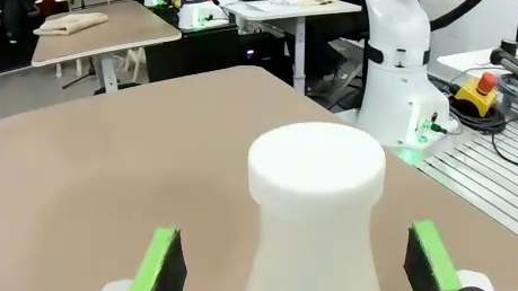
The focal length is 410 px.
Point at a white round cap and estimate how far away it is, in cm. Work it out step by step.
Position in the image: (316, 167)
Edges: (248, 173), (385, 160)
Apparent size = √((385 - 248)² + (173 - 160)²) = 138 px
Real size ≈ 5.0 cm
Distance = focal length · real size / apparent size = 410 · 5.0 / 138 = 14.9 cm
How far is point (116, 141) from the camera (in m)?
0.515
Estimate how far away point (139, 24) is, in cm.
172.5
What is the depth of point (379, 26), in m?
0.693
